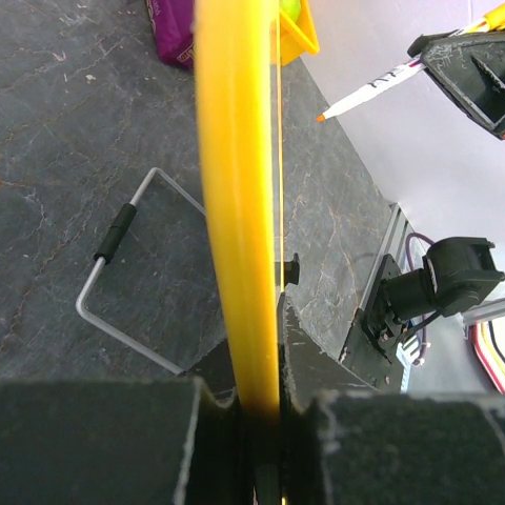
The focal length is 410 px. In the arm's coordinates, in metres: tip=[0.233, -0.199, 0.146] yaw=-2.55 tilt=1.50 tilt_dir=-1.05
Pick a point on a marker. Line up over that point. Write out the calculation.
Marker: at (501, 18)
Spot straight below the gripper: (86, 389)
Gap right in the image ≈ 0.111 m
Gap up in the image ≈ 0.215 m
Image right, in the arm's axes = (cos(yaw), sin(yaw)) = (cos(-2.55), sin(-2.55)) = (-0.830, -0.558)
Image up, in the arm's axes = (-sin(yaw), cos(yaw)) = (0.558, -0.830)
Move = gap right * image right + gap up * image up = 0.111 * (-0.830, -0.558) + 0.215 * (0.558, -0.830) = (0.028, -0.240) m
New position = tip + move = (0.233, -0.199) + (0.028, -0.240) = (0.261, -0.439) m
Distance to move = sqrt(0.028^2 + (-0.240)^2) = 0.242 m
Lined up to begin with (within 0.02 m)? 0.242 >= 0.02, so no
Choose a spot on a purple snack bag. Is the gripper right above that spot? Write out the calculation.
Purple snack bag: at (172, 41)
Spot straight below the gripper: (86, 389)
Gap right in the image ≈ -0.011 m (as if seen from straight overhead; perspective puts the point's pixel right of the landing spot)
Gap up in the image ≈ 0.318 m
Image right, in the arm's axes = (cos(yaw), sin(yaw)) = (cos(-2.55), sin(-2.55)) = (-0.830, -0.558)
Image up, in the arm's axes = (-sin(yaw), cos(yaw)) = (0.558, -0.830)
Move = gap right * image right + gap up * image up = -0.011 * (-0.830, -0.558) + 0.318 * (0.558, -0.830) = (0.187, -0.258) m
New position = tip + move = (0.233, -0.199) + (0.187, -0.258) = (0.420, -0.457) m
Distance to move = sqrt(0.187^2 + (-0.258)^2) = 0.319 m
Lined up (within 0.02 m)? 0.319 >= 0.02, so no
